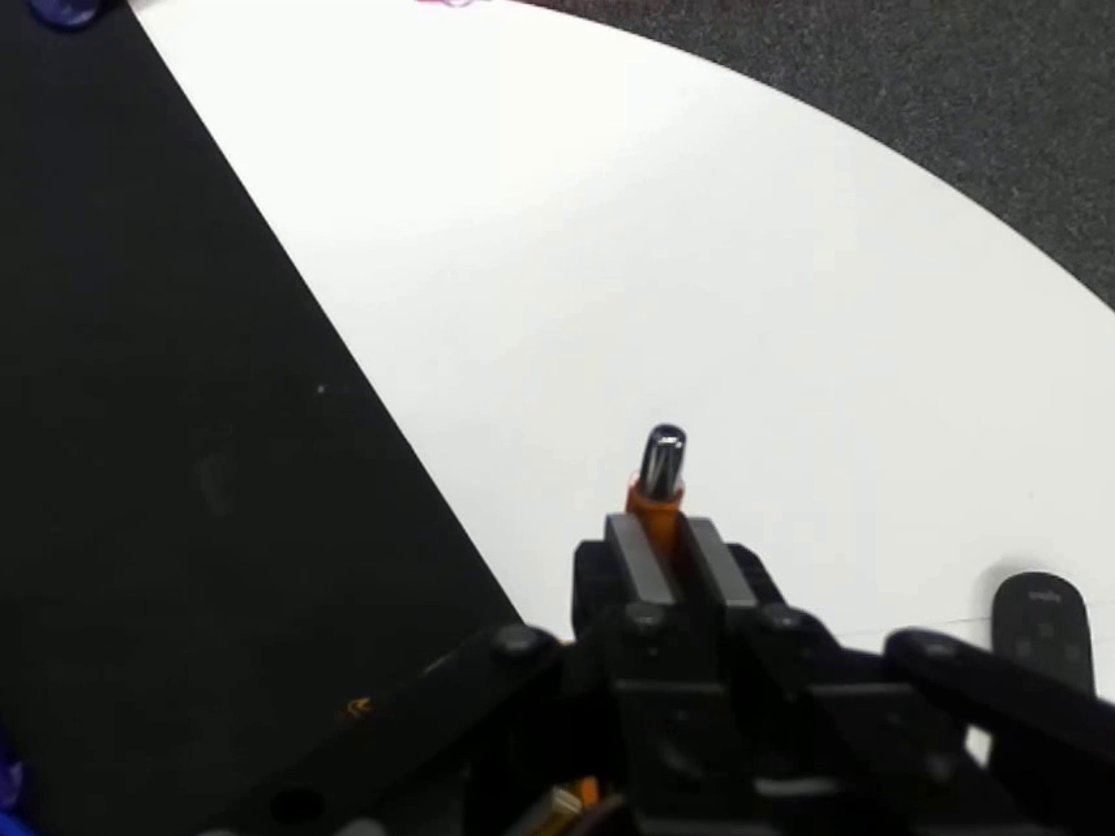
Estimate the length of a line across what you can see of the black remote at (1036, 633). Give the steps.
Physical span ≈ 4.9 cm
Edge pixels: (991, 633), (1089, 633)
Span in the image = 1089 − 991 = 98 px
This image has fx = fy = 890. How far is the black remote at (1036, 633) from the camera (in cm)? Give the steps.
Depth = focal length × physical span / span in the image = 890 × 4.9 / 98 = 44.5 cm
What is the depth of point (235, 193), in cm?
39.5
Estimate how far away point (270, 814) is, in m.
0.089
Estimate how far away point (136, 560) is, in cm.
35.3
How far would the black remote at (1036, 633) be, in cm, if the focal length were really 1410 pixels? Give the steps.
Depth = focal length × physical span / span in the image = 1410 × 4.9 / 98 = 70.5 cm
